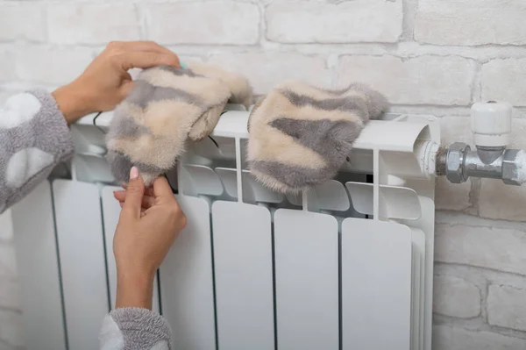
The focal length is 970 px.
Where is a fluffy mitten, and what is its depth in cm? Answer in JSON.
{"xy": [168, 117], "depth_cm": 126.5}
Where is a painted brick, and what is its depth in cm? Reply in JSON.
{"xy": [413, 78], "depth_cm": 132.0}
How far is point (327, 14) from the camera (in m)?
1.350
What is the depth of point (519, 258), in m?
1.313
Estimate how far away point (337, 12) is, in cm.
134.2
